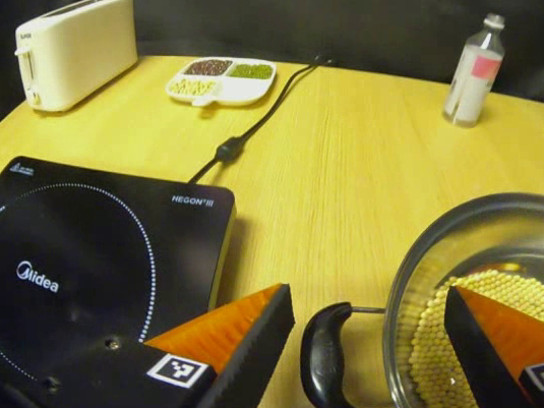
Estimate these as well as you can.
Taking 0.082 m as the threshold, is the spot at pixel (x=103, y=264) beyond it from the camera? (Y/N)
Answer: Y
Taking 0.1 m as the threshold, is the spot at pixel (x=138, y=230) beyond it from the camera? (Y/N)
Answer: Y
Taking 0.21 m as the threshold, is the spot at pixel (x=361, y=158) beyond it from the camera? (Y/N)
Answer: Y
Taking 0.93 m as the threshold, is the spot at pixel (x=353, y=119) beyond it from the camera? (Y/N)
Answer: N
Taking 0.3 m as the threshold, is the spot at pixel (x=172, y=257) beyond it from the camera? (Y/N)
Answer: N
